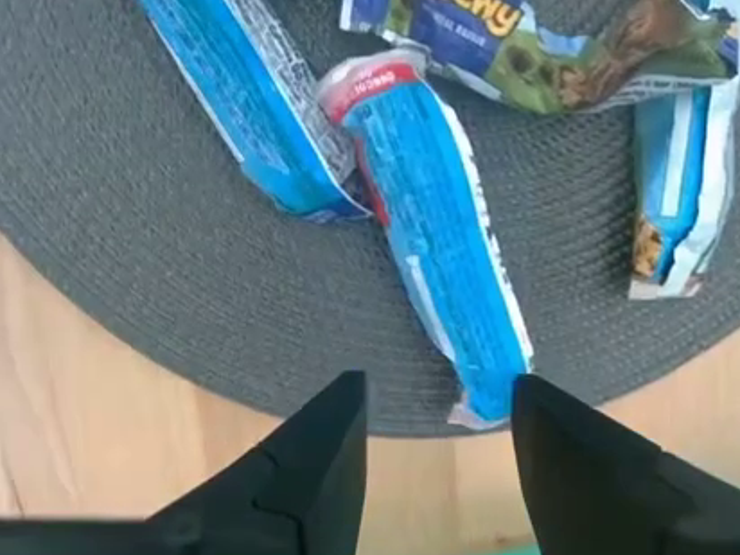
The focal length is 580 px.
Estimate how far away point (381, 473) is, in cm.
22.8
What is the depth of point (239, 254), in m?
0.20
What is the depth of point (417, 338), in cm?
21.5
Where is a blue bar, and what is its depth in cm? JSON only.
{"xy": [431, 230], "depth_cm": 16.7}
